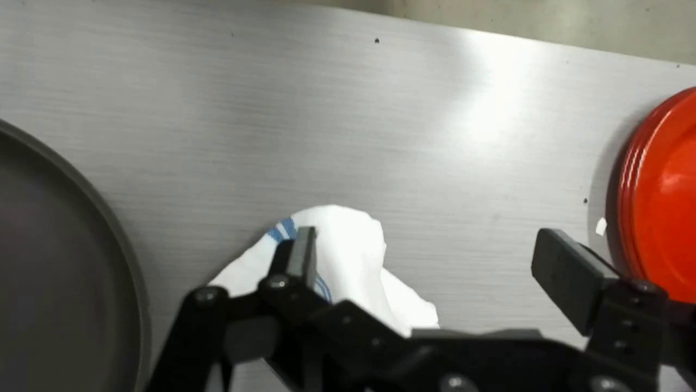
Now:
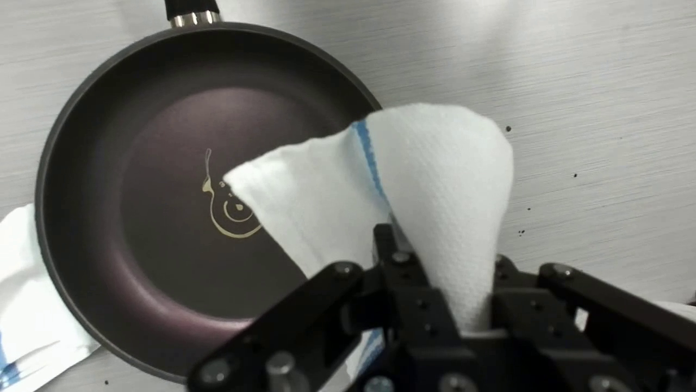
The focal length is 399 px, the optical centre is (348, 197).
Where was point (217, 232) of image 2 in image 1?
out of view
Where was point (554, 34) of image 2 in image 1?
[410, 206]
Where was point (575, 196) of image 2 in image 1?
out of view
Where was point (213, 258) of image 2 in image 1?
out of view
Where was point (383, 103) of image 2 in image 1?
[178, 238]
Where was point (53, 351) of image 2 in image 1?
out of view
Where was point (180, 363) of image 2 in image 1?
out of view
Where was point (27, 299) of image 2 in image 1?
out of view
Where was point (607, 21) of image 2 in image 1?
[472, 207]
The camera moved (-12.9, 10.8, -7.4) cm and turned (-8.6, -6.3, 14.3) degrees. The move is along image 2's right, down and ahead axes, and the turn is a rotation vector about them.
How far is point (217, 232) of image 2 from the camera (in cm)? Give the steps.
Same point in image 1: out of view, so can't triangulate
Estimated depth ≈ 39.6 cm
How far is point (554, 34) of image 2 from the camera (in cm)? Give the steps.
Same point in image 1: (410, 206)
Lens distortion: small
Without the rotation = (410, 206) rotated by (8.6, 6.3, -14.3) degrees = (449, 124)
Disparity in x = 449 - 554 = -105 px
Pixels from centre = 449 - 348 = 101 px
Depth = (focal length · move right - pixels from centre · move ahead) / disparity = (399 · (-12.9) - 101 · (-7.4)) / (-105) = (-5147.1 - (-747.4)) / (-105) = -4399.7 / (-105) = 41.9 cm
